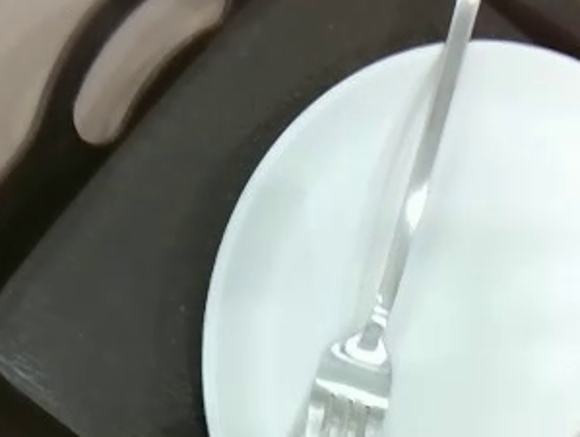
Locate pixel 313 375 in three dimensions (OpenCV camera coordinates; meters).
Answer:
(0.008, 0.053, 0.234)

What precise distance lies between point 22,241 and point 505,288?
178mm

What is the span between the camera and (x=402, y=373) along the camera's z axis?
243 mm

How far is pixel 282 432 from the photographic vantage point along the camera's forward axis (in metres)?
0.22

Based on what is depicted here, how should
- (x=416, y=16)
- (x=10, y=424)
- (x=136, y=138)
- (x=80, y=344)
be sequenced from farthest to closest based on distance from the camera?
(x=416, y=16), (x=136, y=138), (x=80, y=344), (x=10, y=424)

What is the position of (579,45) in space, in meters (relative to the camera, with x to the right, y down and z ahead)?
(0.129, -0.080, 0.293)

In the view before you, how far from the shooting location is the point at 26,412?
0.718 ft

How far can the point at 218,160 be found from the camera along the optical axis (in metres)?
0.26

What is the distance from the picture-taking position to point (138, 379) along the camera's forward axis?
233 mm

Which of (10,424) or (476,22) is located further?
(476,22)

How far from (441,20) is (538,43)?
4.8 centimetres

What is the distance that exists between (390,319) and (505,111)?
96 mm

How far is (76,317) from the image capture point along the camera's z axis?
23.4 cm

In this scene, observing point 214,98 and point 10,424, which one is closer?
point 10,424

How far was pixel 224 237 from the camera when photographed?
0.25 meters

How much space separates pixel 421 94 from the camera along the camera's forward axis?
0.26 m

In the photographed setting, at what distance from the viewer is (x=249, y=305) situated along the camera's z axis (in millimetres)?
231

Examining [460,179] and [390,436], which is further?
[460,179]

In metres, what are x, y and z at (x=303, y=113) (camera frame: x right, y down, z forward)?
(0.005, -0.037, 0.249)

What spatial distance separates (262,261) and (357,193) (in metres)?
0.04

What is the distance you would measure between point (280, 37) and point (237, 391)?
14.1cm

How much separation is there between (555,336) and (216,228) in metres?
0.14

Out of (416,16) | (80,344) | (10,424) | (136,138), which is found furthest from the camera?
(416,16)
